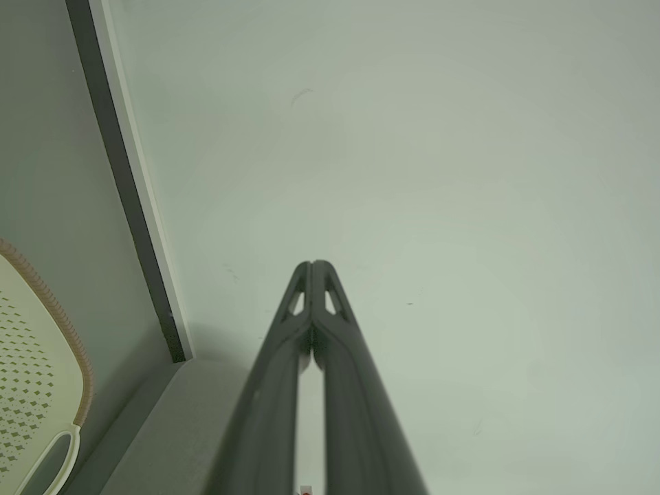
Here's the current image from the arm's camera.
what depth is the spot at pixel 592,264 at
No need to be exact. roughly 54cm
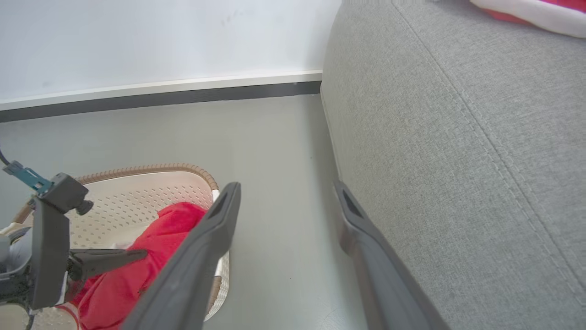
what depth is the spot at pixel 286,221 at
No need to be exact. roughly 46cm
